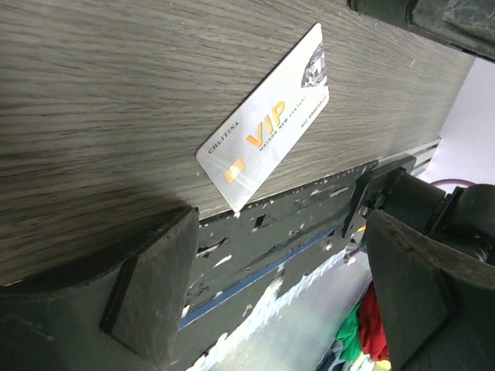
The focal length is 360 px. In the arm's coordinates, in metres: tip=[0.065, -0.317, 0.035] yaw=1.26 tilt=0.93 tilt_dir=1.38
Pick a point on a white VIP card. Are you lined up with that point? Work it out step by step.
White VIP card: at (242, 152)
Going straight down, the gripper lands at: (227, 187)
Error right in the picture ≈ 0.012 m
Error up in the picture ≈ 0.013 m
Picture right, in the arm's axes = (cos(yaw), sin(yaw)) = (cos(1.26), sin(1.26)) = (0.306, 0.952)
Picture up, in the arm's axes = (-sin(yaw), cos(yaw)) = (-0.952, 0.306)
Move = error right × picture right + error up × picture up = 0.012 × (0.306, 0.952) + 0.013 × (-0.952, 0.306) = (-0.009, 0.015) m
New position = tip + move = (0.065, -0.317) + (-0.009, 0.015) = (0.056, -0.302) m
Length of the move = √((-0.009)² + 0.015²) = 0.017 m
Lined up (within 0.02 m)? 0.017 < 0.02, so yes
